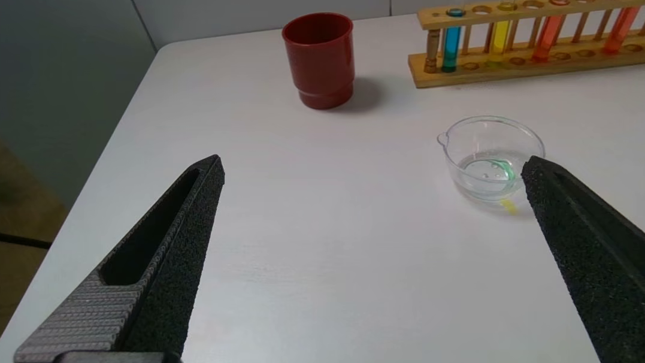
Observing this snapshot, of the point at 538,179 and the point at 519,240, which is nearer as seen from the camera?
the point at 538,179

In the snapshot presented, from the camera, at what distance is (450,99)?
461 millimetres

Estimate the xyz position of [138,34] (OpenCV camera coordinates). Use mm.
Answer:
(-311, -250, 666)

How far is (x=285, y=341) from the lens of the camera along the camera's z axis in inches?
11.48

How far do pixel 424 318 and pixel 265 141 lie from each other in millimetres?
260

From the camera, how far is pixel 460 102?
0.455 metres

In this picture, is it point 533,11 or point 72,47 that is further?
point 72,47

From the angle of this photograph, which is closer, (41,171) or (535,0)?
(535,0)

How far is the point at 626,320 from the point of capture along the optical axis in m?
0.074

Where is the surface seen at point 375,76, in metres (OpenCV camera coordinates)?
(0.072, -0.140, 0.510)

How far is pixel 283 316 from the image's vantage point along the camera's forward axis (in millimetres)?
305

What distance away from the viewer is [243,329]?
0.303 m

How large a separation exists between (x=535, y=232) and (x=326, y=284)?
0.607 ft

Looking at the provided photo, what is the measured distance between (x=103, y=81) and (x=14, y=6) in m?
0.161

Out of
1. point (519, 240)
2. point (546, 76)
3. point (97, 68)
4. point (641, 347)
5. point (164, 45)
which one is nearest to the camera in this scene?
point (641, 347)

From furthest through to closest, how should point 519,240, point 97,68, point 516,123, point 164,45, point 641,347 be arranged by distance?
1. point 97,68
2. point 164,45
3. point 516,123
4. point 519,240
5. point 641,347

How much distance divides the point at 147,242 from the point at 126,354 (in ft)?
0.094

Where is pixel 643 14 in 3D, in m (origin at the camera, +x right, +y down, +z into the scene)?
(0.464, -0.241, 0.528)

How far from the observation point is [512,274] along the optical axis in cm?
30.1

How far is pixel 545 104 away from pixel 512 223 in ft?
0.605

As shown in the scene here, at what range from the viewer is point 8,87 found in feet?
2.463

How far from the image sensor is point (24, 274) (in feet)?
4.467
